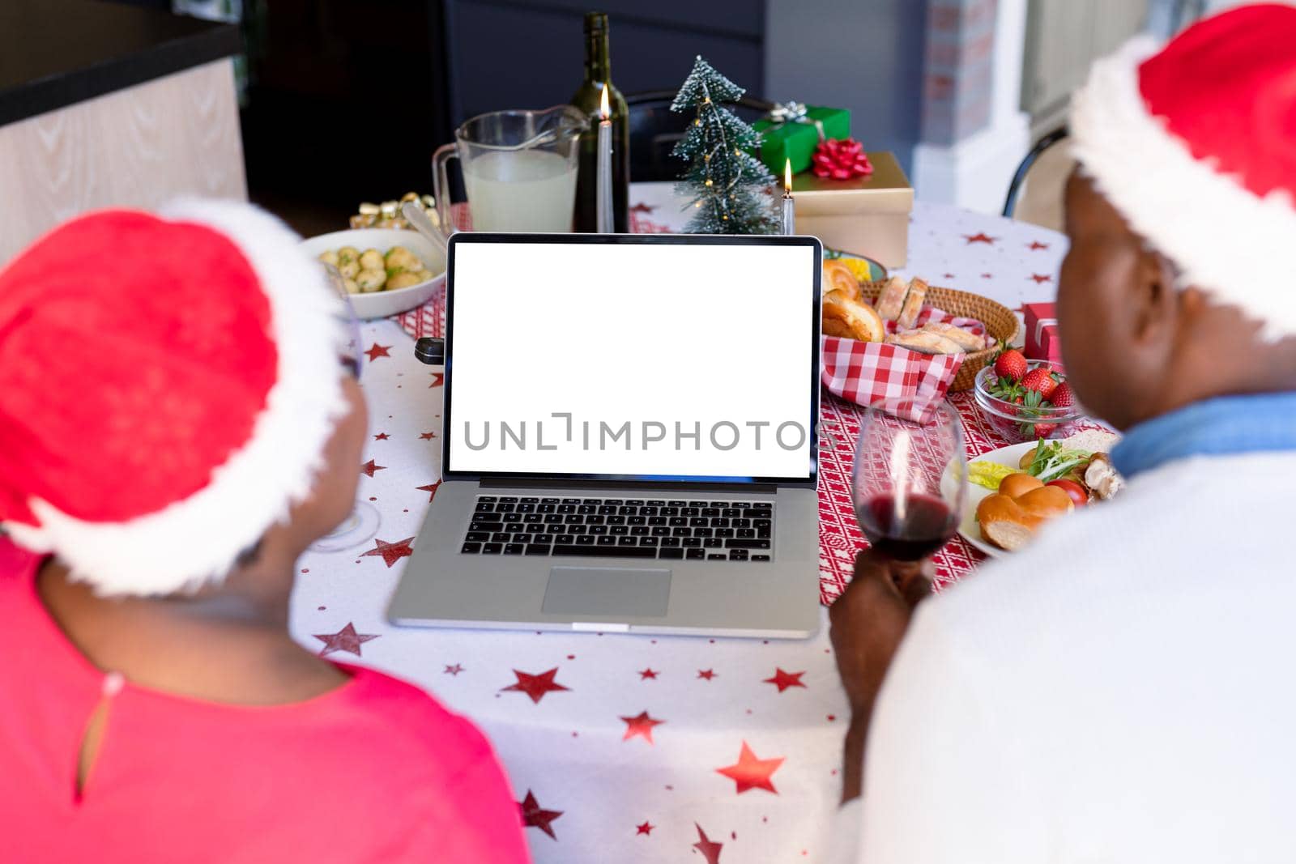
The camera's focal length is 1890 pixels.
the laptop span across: 0.38 m
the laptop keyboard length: 0.26 m
